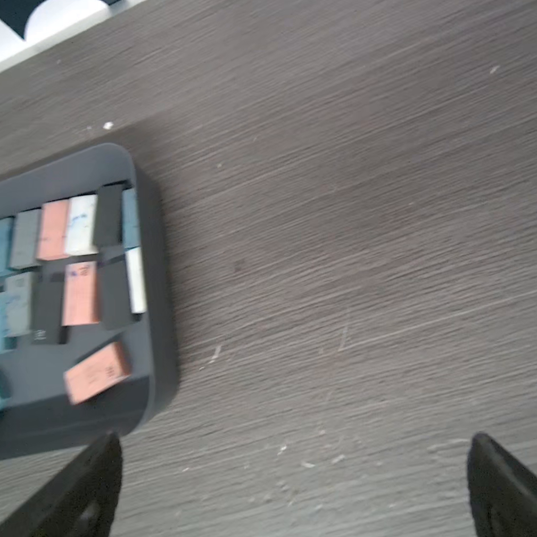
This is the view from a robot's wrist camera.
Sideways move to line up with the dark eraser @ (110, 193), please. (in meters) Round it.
left by 0.16
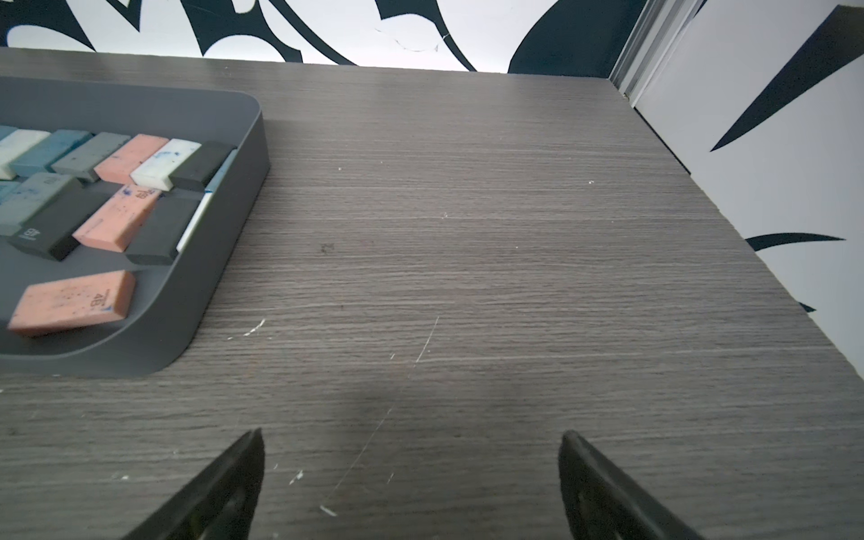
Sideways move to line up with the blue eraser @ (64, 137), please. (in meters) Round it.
left by 0.27
